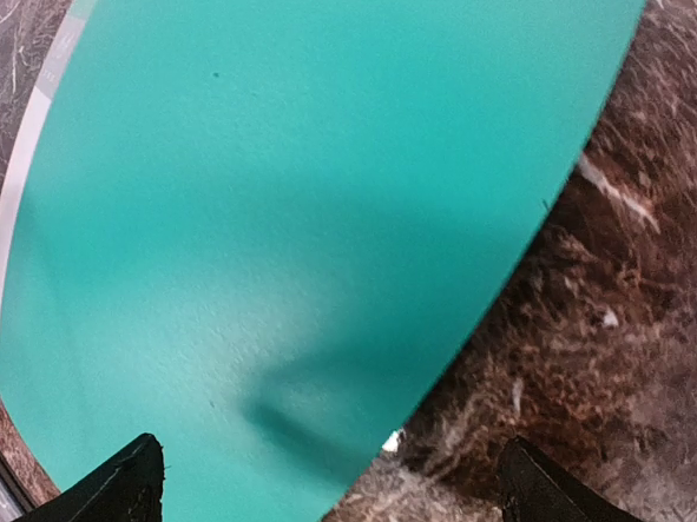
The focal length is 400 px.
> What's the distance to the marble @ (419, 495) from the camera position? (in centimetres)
That's 10.6 centimetres.
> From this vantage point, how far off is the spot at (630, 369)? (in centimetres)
I'd estimate 8.5 centimetres.
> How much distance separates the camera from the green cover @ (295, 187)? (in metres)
I'd say 0.102 metres.
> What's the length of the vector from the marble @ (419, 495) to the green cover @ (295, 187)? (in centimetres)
9.6 centimetres
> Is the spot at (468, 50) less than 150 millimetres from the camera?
Yep.
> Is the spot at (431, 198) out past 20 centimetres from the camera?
Nope.
